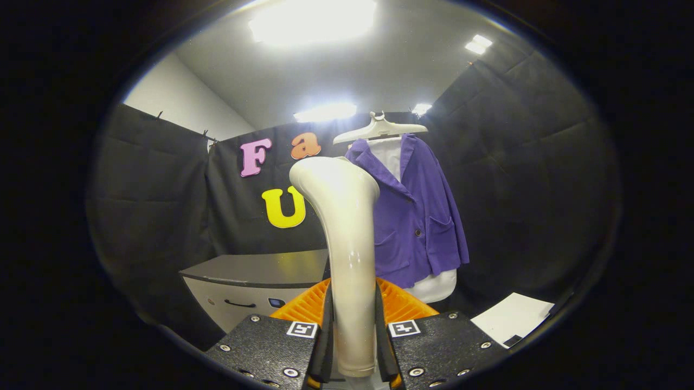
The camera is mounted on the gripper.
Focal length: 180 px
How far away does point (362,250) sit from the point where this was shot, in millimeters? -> 118 mm.
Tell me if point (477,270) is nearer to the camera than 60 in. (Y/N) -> Y.
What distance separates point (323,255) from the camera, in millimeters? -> 594 mm.
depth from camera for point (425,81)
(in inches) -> 75.1 in.
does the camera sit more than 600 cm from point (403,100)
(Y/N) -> N.
